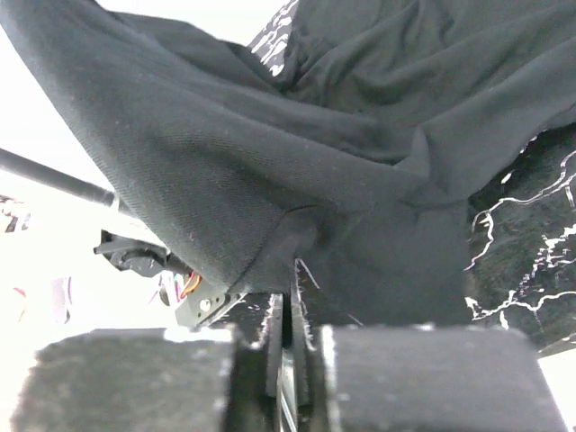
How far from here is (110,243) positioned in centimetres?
40.7

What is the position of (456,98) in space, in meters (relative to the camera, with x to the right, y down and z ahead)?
(0.173, -0.127, 0.367)

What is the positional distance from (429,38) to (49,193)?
412mm

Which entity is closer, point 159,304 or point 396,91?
point 396,91

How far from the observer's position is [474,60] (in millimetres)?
365

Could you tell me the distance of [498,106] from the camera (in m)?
0.322

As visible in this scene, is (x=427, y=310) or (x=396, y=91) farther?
(x=396, y=91)

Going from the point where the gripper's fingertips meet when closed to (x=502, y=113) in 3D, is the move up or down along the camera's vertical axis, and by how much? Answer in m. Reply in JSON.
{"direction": "up", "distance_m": 0.117}

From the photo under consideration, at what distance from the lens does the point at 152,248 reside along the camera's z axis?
430 millimetres

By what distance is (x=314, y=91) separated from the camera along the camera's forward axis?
0.472 metres

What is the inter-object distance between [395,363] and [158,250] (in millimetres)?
441

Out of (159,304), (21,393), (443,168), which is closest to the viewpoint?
(21,393)

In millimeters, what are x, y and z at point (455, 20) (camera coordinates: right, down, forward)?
(184, -223, 390)

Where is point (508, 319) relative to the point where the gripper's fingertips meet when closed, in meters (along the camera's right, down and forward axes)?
(0.183, 0.064, 0.143)

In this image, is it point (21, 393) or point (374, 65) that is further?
point (374, 65)

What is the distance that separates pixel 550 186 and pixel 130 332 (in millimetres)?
357

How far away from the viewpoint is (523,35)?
34.3 centimetres

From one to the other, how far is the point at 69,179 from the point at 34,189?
16 mm

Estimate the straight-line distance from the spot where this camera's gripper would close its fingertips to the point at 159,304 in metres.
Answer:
0.480

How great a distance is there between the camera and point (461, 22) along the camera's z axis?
38.5 centimetres

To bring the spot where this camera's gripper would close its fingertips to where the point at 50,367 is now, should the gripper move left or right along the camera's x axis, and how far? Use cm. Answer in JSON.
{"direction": "left", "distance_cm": 2.0}

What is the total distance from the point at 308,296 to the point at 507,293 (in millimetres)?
269

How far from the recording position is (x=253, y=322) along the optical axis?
0.082 meters

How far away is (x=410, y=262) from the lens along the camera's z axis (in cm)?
32.2

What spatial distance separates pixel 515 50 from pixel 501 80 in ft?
0.103

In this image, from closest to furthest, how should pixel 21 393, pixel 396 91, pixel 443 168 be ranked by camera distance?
pixel 21 393 → pixel 443 168 → pixel 396 91

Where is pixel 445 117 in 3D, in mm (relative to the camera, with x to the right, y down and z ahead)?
(153, -102, 349)
